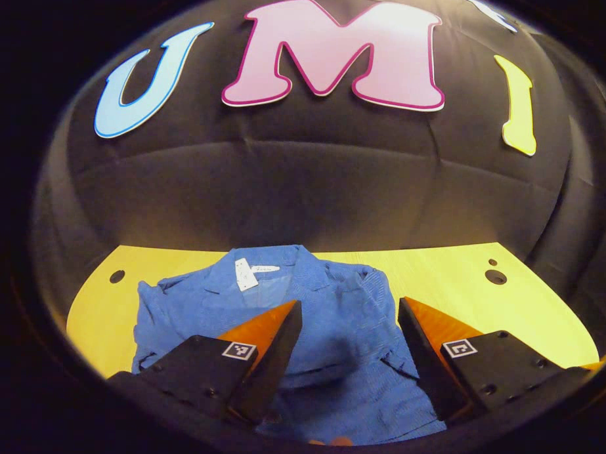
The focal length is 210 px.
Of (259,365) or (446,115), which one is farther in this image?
(446,115)

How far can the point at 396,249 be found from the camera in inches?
15.96

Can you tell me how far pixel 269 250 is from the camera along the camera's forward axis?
41.1cm

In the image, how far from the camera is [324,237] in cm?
39.9

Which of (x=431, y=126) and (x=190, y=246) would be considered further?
(x=190, y=246)

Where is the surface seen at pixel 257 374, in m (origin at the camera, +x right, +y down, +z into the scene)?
(-0.025, 0.072, 0.069)

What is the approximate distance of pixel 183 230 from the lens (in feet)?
1.312

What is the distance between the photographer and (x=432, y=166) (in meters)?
0.294

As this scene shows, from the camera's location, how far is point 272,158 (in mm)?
313

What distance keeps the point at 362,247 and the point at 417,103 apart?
0.321m

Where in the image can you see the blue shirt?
(320,330)

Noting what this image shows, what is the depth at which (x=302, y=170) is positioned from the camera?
324 mm

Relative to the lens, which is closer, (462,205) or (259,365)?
(259,365)

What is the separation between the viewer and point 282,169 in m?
0.324

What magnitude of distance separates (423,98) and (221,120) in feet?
1.039

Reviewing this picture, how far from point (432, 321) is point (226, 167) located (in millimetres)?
353

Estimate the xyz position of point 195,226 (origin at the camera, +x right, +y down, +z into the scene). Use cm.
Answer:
(-22.4, -0.2, 39.3)

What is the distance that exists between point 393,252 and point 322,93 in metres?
0.363
